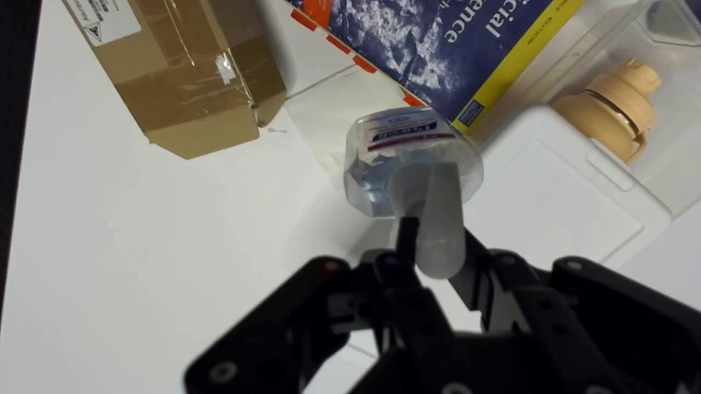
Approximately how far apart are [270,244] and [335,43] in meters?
0.265

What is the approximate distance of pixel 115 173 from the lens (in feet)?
1.524

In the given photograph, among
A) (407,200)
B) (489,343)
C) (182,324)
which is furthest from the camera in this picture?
(182,324)

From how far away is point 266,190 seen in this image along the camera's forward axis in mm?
484

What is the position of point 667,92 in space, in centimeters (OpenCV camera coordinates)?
(34.0, -11.5, 43.5)

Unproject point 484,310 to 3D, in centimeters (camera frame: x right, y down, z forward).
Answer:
(4.6, 3.9, 14.0)

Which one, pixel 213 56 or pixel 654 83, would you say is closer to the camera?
pixel 213 56

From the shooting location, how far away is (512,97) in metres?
0.412

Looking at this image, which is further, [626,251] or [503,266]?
[626,251]

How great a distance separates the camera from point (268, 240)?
0.521 meters

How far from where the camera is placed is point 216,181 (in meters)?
0.476

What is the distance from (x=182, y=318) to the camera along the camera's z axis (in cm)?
58.6

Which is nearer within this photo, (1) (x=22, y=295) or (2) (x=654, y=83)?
(2) (x=654, y=83)

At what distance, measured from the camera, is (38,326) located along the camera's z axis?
58.1 cm

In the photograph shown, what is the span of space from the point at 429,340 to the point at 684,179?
562mm

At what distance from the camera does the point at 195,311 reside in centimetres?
57.9

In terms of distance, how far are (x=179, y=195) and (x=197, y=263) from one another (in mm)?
106

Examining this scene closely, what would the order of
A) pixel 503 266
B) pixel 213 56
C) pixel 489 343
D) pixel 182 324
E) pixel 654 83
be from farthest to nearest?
1. pixel 182 324
2. pixel 654 83
3. pixel 213 56
4. pixel 503 266
5. pixel 489 343

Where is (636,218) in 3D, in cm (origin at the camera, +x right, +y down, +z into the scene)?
(26.3, 1.9, 37.3)

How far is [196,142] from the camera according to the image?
0.395m

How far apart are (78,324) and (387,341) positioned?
2.125 ft

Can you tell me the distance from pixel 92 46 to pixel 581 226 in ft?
1.535

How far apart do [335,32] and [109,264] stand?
16.52 inches
